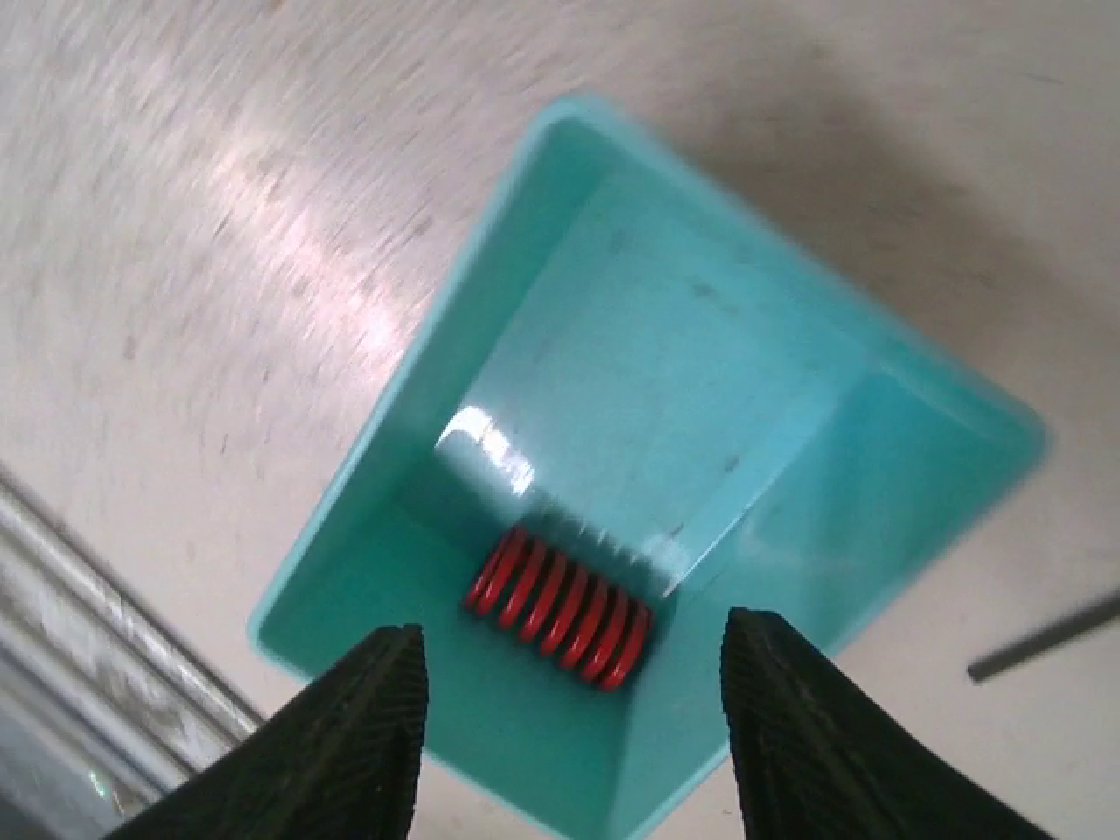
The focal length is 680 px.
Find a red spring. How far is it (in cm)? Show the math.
Pixel: (581, 613)
Opposite edges: (487, 563), (637, 656)
Span in the image = √((637 − 487)² + (656 − 563)²) = 176 px
Physical span ≈ 5.3 cm
Depth = focal length × physical span ÷ span in the image = 680 × 5.3 ÷ 176 = 20.5 cm
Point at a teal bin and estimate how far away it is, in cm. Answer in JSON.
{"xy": [636, 377], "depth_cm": 19.6}
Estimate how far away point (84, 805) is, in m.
0.288
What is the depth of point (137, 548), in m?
0.241
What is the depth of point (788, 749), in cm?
6.5
